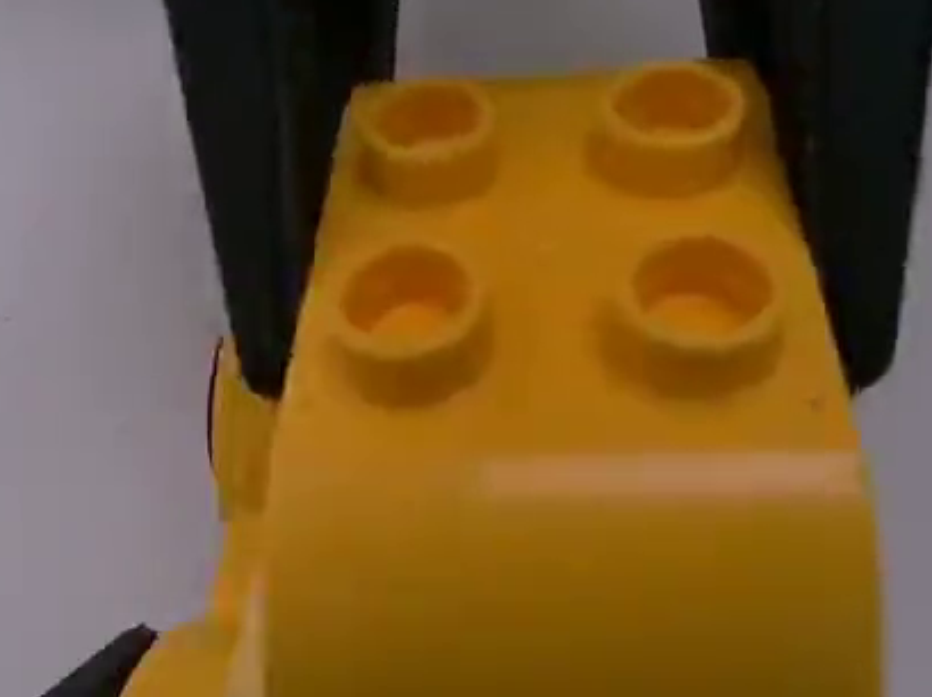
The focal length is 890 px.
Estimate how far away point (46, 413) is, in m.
0.131
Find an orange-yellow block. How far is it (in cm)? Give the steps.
Position in the image: (573, 579)
Edges: (272, 463), (860, 463)
Size in the image = 860 - 272 = 588 px
Physical size ~ 3.3 cm
Depth = focal length * physical size / size in the image = 890 * 3.3 / 588 = 5.0 cm
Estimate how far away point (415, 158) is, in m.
0.061
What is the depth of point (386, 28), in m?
0.107
